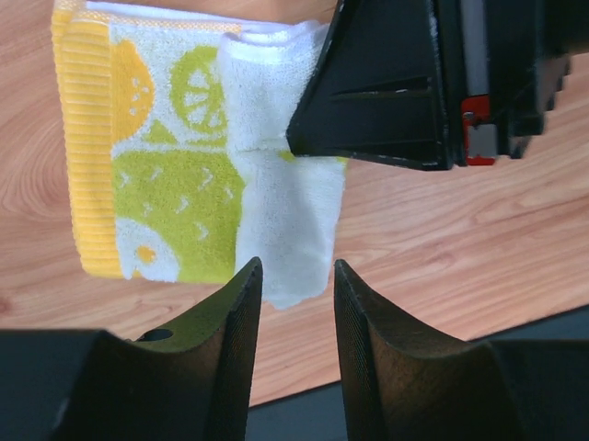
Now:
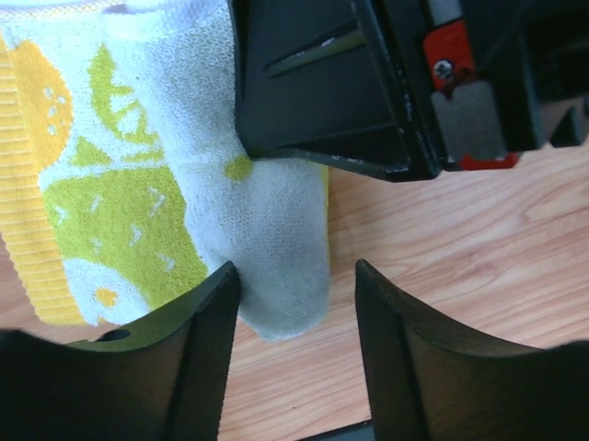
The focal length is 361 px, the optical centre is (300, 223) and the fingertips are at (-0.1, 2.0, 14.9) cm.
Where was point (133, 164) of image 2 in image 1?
[195, 148]
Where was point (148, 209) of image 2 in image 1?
[199, 184]
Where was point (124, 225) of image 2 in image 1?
[175, 195]
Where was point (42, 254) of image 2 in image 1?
[100, 210]
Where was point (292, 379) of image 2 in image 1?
[288, 341]
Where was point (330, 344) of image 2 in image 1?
[324, 311]
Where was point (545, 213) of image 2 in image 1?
[487, 218]
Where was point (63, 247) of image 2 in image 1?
[118, 207]
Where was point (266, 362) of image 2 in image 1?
[269, 325]
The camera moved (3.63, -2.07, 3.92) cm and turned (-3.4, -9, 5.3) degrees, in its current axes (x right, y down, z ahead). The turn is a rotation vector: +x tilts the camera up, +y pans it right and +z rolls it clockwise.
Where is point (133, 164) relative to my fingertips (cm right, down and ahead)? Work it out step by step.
In image 1: (195, 148)
Lens distortion: small
Without the rotation = (195, 148) rotated by (3.4, 9, -5.3) degrees = (246, 136)
Shift in x = 246 - 133 = 113 px
Pixels from centre = 246 - 300 = -54 px
Depth = (focal length · move right - pixels from centre · move ahead) / shift = (361 · 3.63 - (-54) · 3.92) / 113 = (1310.43 - (-211.68)) / 113 = 1522.11 / 113 = 13.5 cm
Right of the camera = (x - centre x) · depth / focal length = (133 - 300) · 13.5 / 361 = -6.2 cm
Down from the camera = (y - centre y) · depth / focal length = (164 - 223) · 13.5 / 361 = -2.2 cm
From the fingertips = (right, down, depth) - fingertips = (-6.2, -2.2, 13.5) - (-0.1, 2.0, 14.9) = (-6.1, -4.2, -1.4) cm
If I closed now, would that point be between the fingertips? no
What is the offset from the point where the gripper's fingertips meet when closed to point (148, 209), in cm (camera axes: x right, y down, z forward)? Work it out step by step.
In image 1: (199, 184)
Lens distortion: small
Without the rotation = (199, 184) rotated by (3.4, 9, -5.3) degrees = (253, 170)
Shift in x = 253 - 148 = 105 px
Pixels from centre = 253 - 300 = -47 px
Depth = (focal length · move right - pixels from centre · move ahead) / shift = (361 · 3.63 - (-47) · 3.92) / 105 = (1310.43 - (-184.24)) / 105 = 1494.67 / 105 = 14.2 cm
Right of the camera = (x - centre x) · depth / focal length = (148 - 300) · 14.2 / 361 = -6.0 cm
Down from the camera = (y - centre y) · depth / focal length = (209 - 223) · 14.2 / 361 = -0.6 cm
From the fingertips = (right, down, depth) - fingertips = (-6.0, -0.6, 14.2) - (-0.1, 2.0, 14.9) = (-5.9, -2.6, -0.7) cm
If I closed now, would that point be between the fingertips? no
